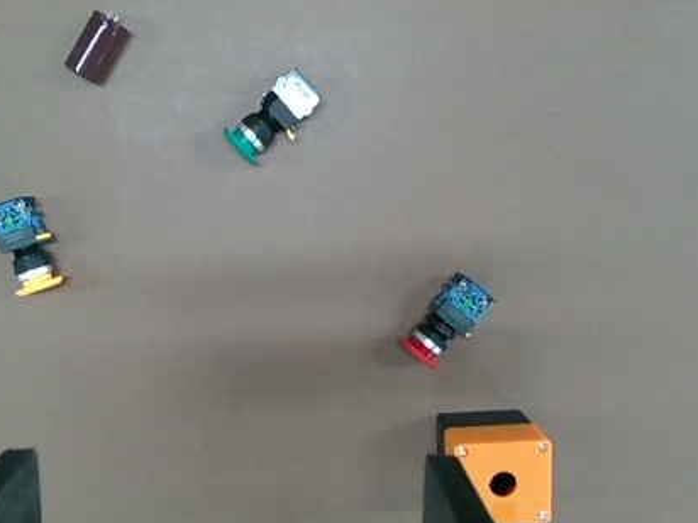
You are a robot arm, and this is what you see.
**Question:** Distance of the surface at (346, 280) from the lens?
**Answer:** 56.5 centimetres

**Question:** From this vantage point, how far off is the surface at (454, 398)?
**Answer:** 59.2 centimetres

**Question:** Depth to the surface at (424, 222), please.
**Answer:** 56.3 centimetres

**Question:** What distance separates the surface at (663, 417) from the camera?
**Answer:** 61.3 centimetres

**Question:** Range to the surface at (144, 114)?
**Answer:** 52.4 centimetres

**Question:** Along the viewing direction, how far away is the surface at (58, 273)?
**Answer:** 54.0 centimetres

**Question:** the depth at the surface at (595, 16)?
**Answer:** 54.7 centimetres

